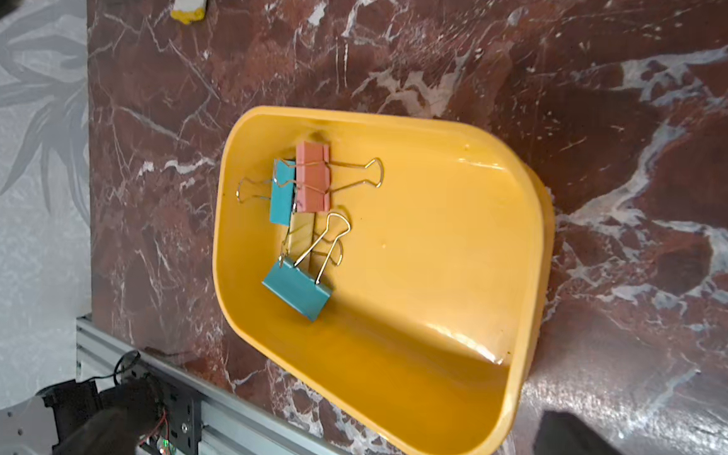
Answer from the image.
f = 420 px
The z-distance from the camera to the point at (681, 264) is 8.5 inches.
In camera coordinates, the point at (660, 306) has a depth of 8.7 inches.
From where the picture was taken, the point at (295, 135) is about 13.3 inches away.
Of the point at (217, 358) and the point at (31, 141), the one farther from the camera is the point at (31, 141).
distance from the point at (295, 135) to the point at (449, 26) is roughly 5.5 inches
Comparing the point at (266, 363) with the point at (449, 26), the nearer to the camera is the point at (449, 26).
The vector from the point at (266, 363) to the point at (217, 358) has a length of 3.4 inches.
